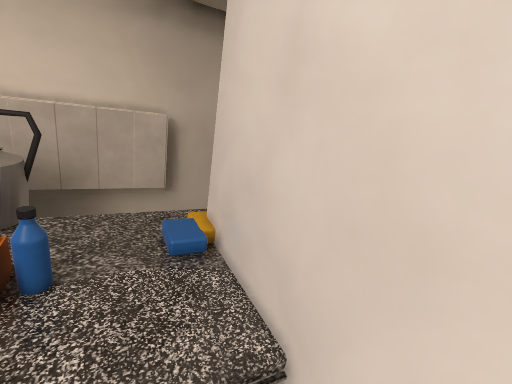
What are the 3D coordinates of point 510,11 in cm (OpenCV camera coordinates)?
(22.3, -15.8, 23.5)

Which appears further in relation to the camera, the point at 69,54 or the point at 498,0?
the point at 69,54

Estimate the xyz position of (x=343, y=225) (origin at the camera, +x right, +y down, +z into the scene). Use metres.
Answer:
(0.134, 0.051, 0.409)

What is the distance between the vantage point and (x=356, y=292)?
0.391 m

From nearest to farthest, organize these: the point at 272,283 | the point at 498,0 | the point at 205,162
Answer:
the point at 498,0
the point at 272,283
the point at 205,162

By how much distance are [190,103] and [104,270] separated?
3.009 ft

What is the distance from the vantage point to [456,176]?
274 millimetres

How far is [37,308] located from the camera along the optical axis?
1.881 feet

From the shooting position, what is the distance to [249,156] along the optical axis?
68.0cm

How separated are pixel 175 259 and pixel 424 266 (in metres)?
0.679

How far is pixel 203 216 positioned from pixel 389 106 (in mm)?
775

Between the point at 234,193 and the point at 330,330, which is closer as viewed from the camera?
the point at 330,330

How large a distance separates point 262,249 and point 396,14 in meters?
0.491

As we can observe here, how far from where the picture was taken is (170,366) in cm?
49.6

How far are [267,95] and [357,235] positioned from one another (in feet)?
1.207

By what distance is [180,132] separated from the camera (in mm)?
1380

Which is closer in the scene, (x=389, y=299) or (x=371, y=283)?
(x=389, y=299)

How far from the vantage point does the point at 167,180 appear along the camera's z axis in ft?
4.711

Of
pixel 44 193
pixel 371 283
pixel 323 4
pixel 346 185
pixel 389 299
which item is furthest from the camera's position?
pixel 44 193

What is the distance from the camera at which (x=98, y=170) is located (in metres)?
1.179

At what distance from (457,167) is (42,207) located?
151.0 centimetres

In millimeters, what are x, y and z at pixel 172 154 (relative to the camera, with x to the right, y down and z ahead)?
(-436, -196, 1400)

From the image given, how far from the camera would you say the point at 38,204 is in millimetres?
1206
